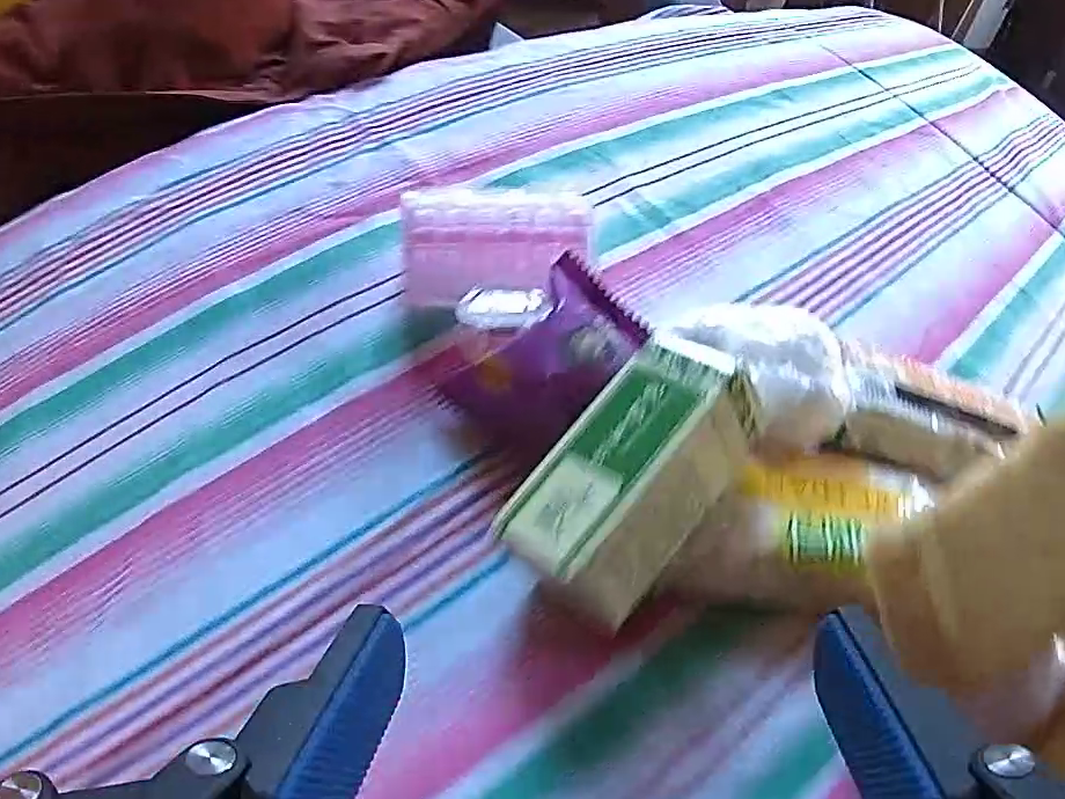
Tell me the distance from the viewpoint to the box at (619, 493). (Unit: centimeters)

16.8 cm or so.

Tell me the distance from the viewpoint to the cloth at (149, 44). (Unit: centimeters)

29.7 cm or so.

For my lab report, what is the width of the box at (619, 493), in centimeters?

4.1 cm

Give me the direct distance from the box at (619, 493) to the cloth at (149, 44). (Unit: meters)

About 0.368 m apart.

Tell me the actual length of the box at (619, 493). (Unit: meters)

It's 0.071 m long.

